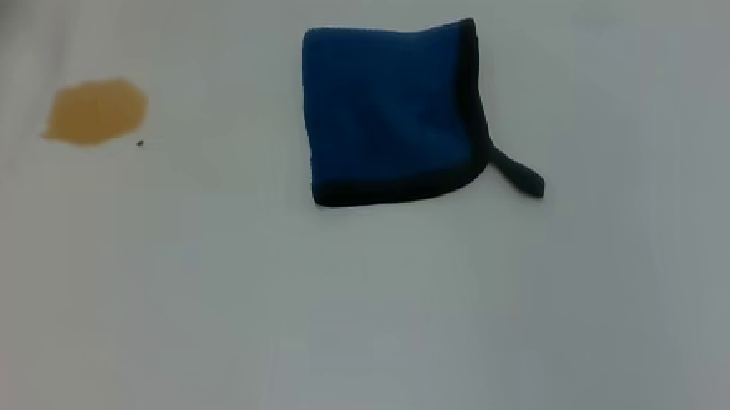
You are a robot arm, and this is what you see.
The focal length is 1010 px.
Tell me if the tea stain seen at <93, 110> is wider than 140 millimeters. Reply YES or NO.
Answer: NO.
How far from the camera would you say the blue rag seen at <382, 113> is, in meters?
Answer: Approx. 0.58 meters.
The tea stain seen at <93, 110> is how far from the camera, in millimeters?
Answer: Approx. 610 millimeters.
